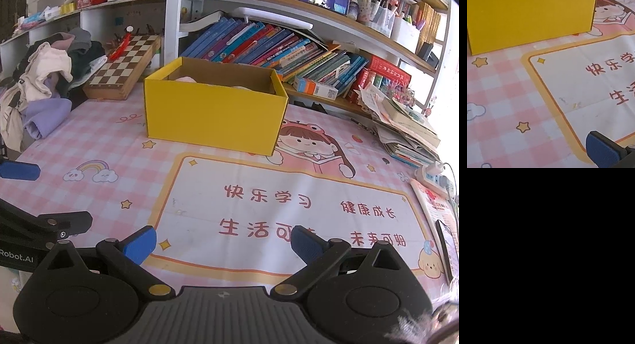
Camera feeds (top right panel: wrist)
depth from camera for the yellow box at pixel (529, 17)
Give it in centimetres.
35.1 centimetres or so.
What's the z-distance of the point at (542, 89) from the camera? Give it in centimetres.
Close to 30.7 centimetres.
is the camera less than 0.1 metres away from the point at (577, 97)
no
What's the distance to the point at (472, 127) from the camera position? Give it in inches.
9.9 inches or so.
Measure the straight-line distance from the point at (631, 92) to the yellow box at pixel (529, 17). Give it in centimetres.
Best guess: 19.8 centimetres.
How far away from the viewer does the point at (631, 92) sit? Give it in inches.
Somewhere near 12.4 inches.
